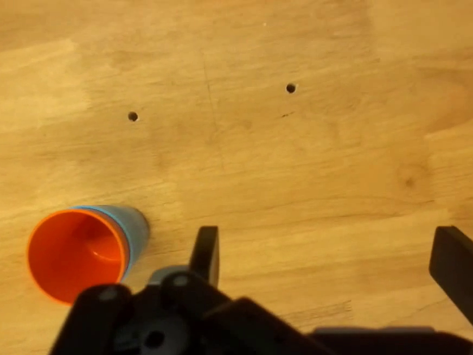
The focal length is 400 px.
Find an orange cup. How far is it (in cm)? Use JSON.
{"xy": [71, 261], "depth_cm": 36.3}
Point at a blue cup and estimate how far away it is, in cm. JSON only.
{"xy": [136, 227], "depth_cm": 36.8}
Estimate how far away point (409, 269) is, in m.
0.41
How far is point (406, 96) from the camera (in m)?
0.39
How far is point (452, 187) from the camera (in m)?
0.40
